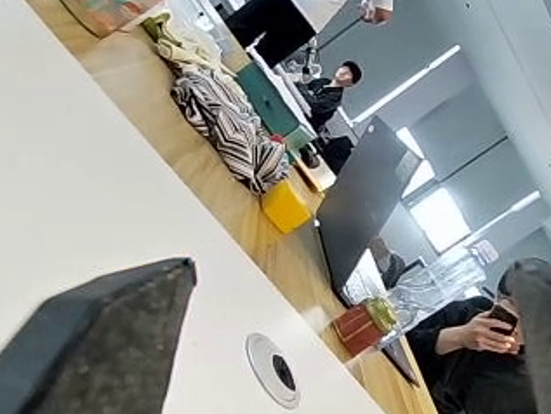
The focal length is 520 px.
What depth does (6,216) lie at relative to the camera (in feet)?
0.782

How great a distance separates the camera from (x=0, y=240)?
22.6 centimetres

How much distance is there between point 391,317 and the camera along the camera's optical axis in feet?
2.018

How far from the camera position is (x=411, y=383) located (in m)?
0.823

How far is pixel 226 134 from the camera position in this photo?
65.2 centimetres

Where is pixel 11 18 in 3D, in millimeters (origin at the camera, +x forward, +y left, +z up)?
(358, 164, 118)

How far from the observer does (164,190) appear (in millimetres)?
395

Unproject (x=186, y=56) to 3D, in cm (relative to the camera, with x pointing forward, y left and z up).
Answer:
(73.6, 11.7, 20.2)

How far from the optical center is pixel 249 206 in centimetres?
63.0

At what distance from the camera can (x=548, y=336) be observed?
77mm

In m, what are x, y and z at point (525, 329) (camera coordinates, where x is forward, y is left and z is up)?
(0.088, -0.044, -0.022)

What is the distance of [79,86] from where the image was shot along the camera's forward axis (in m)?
0.380
